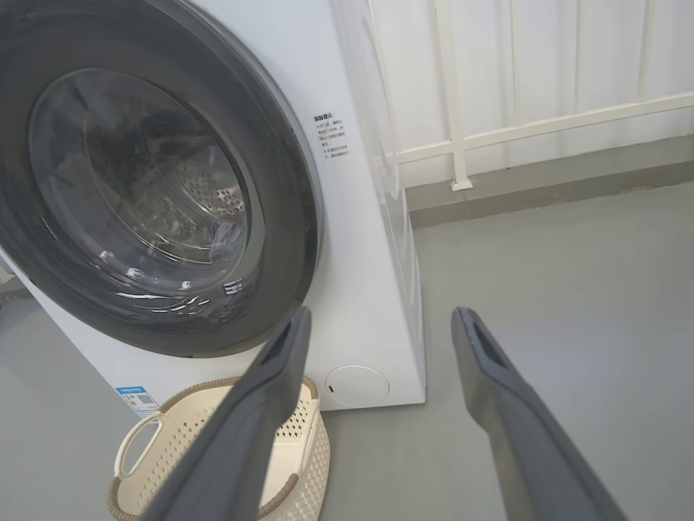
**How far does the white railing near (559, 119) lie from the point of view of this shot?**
1.099 metres

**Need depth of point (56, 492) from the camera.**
0.656 metres

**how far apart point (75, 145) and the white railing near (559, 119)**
1.256 metres

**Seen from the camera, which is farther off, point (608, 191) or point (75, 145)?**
point (608, 191)

